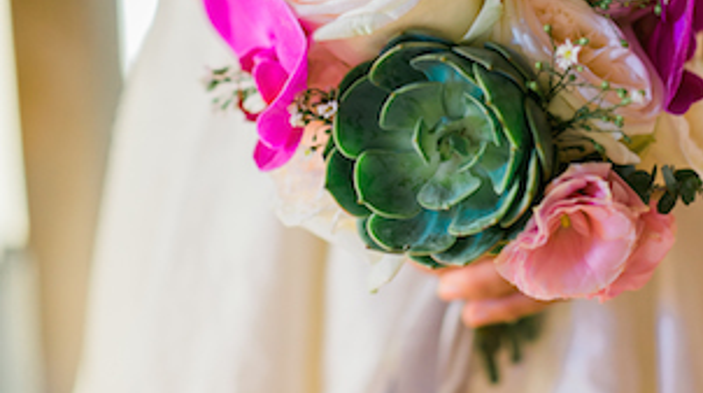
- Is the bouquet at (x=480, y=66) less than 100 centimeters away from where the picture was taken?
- Yes
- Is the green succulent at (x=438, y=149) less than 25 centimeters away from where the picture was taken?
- No
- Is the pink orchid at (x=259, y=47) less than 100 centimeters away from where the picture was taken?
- Yes
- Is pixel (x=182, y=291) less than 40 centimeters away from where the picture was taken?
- No
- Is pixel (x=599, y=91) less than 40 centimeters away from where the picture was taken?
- No
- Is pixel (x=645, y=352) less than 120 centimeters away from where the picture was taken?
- Yes
